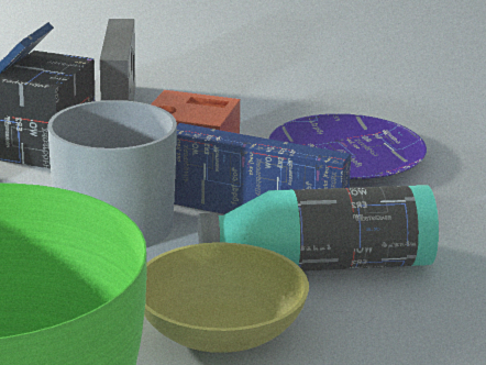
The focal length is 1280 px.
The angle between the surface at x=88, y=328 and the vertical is 1 degree.
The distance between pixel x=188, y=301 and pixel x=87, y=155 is 131 millimeters.
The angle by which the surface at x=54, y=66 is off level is 0 degrees.
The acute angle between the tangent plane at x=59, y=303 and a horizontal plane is 76 degrees.
